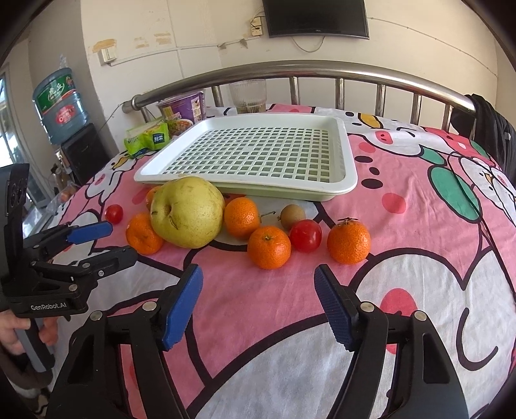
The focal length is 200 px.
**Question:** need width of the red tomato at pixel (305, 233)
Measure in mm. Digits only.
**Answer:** 28

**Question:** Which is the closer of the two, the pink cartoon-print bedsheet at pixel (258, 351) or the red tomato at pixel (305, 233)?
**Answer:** pink cartoon-print bedsheet

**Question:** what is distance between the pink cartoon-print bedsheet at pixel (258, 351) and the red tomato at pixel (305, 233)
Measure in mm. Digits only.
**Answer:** 103

